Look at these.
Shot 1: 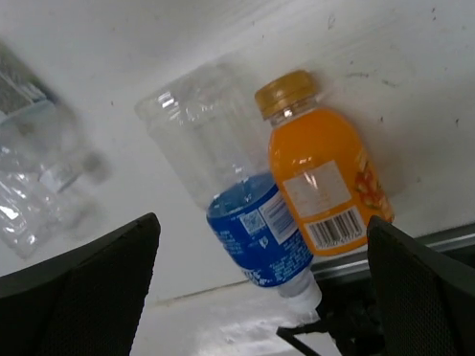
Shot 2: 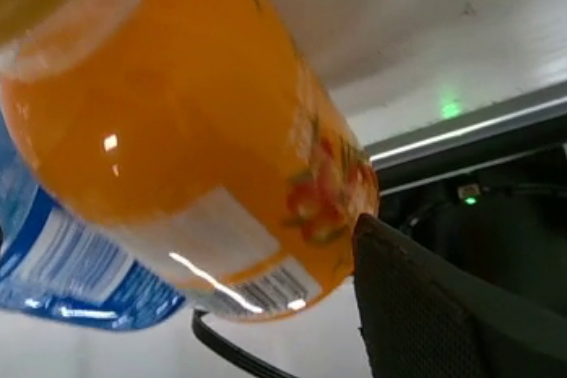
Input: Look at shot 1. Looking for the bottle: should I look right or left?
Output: right
